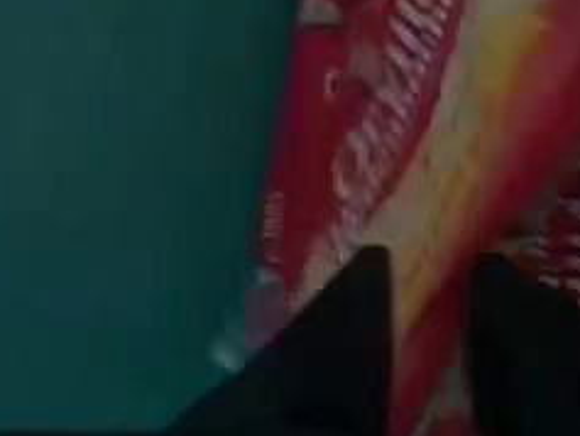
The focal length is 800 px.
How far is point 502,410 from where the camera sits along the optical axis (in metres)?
0.084

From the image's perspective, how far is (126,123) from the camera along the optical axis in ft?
0.660

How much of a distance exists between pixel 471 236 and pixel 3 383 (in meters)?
0.138

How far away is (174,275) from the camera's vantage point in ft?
0.739

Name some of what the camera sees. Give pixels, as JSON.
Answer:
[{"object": "red popcorn bag", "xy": [559, 23]}]

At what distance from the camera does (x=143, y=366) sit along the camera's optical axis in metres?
0.224

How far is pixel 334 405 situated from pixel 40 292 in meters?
0.147

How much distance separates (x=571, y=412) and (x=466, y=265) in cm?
3.3

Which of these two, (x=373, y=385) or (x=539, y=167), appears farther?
(x=539, y=167)

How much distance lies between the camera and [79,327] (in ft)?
0.682

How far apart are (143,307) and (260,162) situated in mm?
53

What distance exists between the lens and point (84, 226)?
201 mm

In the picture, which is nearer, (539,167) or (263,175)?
(539,167)

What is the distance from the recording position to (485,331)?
3.45 inches

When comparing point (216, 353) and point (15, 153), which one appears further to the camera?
point (216, 353)

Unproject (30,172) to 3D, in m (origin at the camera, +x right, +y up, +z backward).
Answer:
(-0.059, 0.011, -0.187)

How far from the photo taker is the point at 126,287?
0.214 m

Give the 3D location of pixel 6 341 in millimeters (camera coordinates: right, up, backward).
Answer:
(-66, -28, -195)
